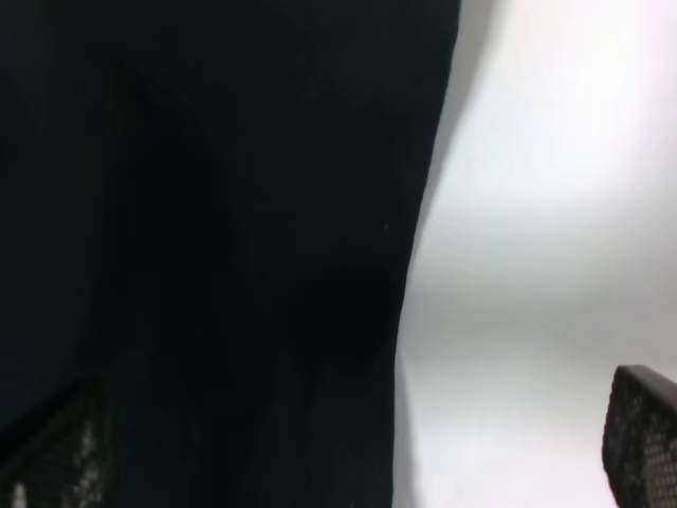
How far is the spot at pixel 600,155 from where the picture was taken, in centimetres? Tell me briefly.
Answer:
19.2 cm or so.
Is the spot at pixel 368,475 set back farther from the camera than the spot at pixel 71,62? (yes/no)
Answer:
yes
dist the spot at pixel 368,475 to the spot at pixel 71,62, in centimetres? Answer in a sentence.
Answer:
It comes to 15.5 cm.
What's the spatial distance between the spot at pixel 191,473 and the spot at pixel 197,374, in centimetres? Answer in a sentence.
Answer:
It's about 3.5 cm.
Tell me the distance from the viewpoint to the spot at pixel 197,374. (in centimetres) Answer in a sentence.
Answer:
The camera is 19.6 cm from the spot at pixel 197,374.
